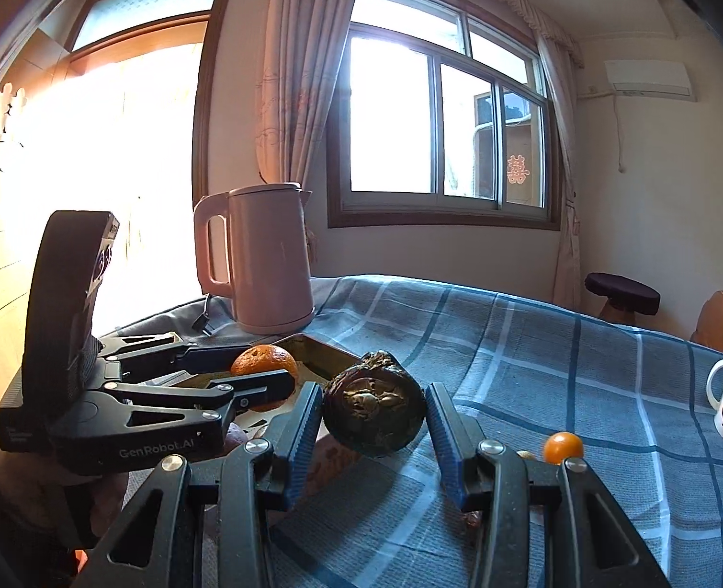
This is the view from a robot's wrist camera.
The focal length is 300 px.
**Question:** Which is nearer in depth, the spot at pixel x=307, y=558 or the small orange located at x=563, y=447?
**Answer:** Should be the spot at pixel x=307, y=558.

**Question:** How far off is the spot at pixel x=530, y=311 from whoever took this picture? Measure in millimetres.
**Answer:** I'd say 364 mm.

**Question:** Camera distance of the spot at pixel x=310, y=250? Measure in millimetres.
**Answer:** Looks like 1084 mm.

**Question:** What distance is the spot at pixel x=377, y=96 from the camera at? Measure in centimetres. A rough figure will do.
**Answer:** Approximately 120 cm.

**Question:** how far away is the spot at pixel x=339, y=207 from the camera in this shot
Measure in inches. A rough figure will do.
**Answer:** Approximately 47 in.

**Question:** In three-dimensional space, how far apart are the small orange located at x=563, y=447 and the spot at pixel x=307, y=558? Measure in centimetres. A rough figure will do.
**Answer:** About 20 cm.

